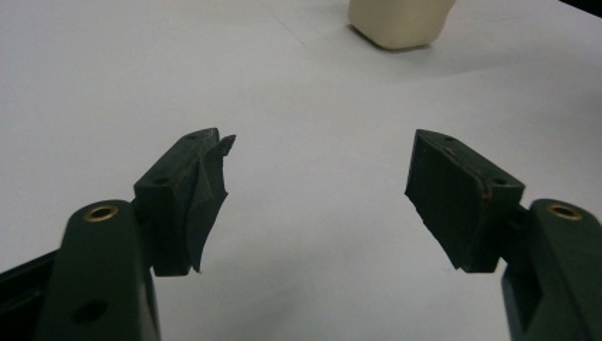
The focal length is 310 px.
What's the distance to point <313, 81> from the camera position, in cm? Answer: 25.4 cm.
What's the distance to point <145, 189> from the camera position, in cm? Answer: 7.2 cm.
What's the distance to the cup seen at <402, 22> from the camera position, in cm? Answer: 28.1 cm.
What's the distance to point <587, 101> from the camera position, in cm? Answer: 29.2 cm.
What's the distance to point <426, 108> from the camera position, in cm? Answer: 24.8 cm.
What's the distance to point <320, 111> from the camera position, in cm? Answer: 22.7 cm.
